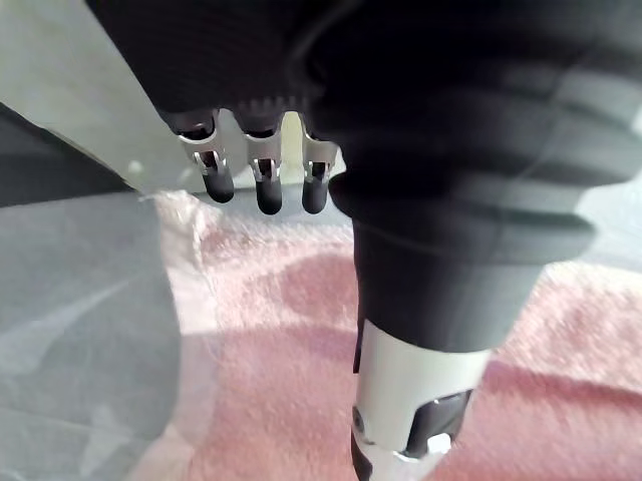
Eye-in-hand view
The camera sees pixel x=68, y=257 at a depth of 22.7 centimeters.
The range from the camera to pixel x=324, y=255 is 18.9 centimeters.
Taking pixel x=146, y=55 as the reference, pixel x=307, y=309 is farther away by 11.4 centimeters.
